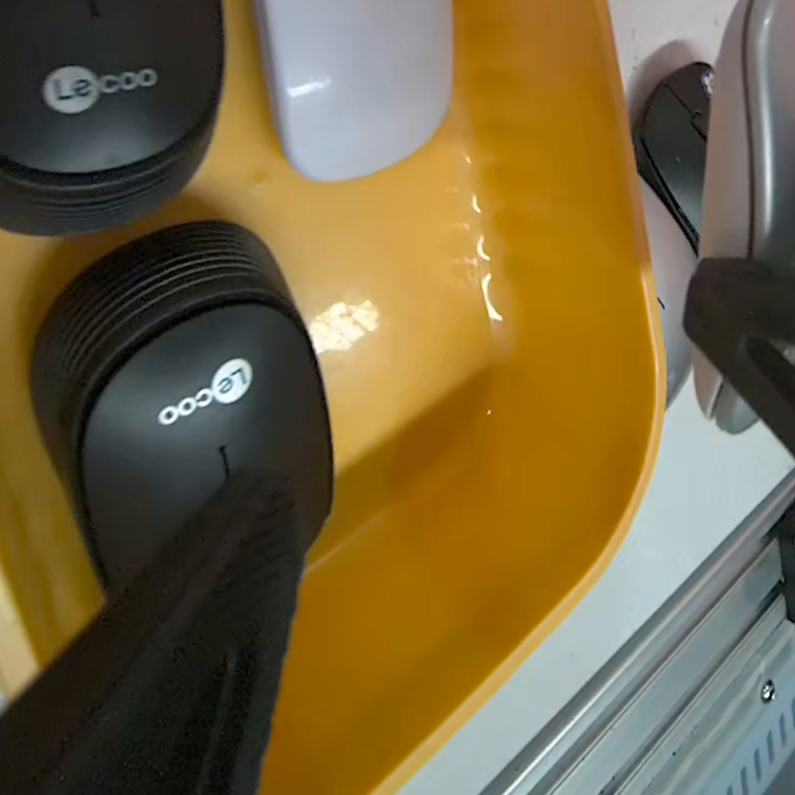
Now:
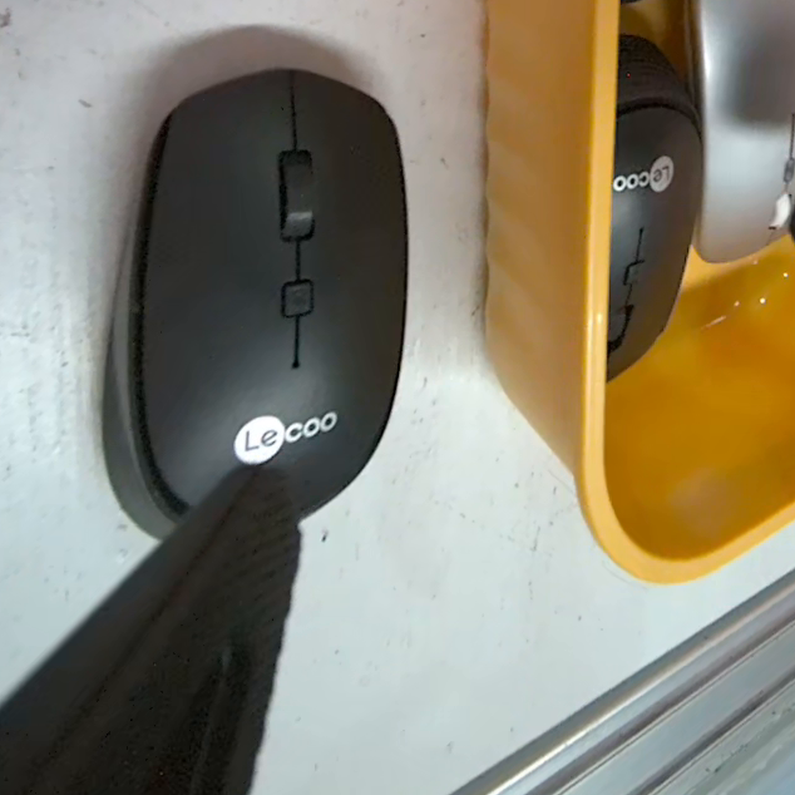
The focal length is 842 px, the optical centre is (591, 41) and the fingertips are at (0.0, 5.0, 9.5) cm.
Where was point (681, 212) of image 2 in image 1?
[289, 406]
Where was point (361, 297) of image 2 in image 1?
out of view
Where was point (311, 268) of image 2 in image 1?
out of view
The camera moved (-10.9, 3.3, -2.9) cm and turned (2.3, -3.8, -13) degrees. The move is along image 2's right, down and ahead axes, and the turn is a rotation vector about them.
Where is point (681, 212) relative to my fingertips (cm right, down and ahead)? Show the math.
In image 1: (289, 406)
Lens distortion: small
Without the rotation = (289, 406) rotated by (-2.3, 3.8, 13) degrees = (269, 366)
Parallax in x = 269 − 681 = -412 px
Pixels from centre = 269 − 591 = -322 px
Depth = (focal length × move right − pixels from centre × move ahead) / parallax = (842 × (-10.9) − (-322) × (-2.9)) / (-412) = (-9177.8 − 933.8) / (-412) = -10111.6 / (-412) = 24.5 cm
Right of the camera ≈ 2.6 cm
Down from the camera ≈ 4.7 cm
From the fingertips = (right, down, depth) − fingertips = (2.6, 4.7, 24.5) − (0.0, 5.0, 9.5) = (2.6, -0.3, 15.0) cm
Would the fingertips close on that exact spot? no
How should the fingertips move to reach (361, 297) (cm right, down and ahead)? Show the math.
In image 1: out of view, so can't triangulate
Depth by eye ≈ 18.1 cm
Right of the camera ≈ -5.0 cm
Down from the camera ≈ 5.2 cm
From the fingertips = (right, down, depth) − fingertips = (-5.0, 5.2, 18.1) − (0.0, 5.0, 9.5) = (-5.0, 0.2, 8.6) cm
Would the fingertips close on that exact spot? no
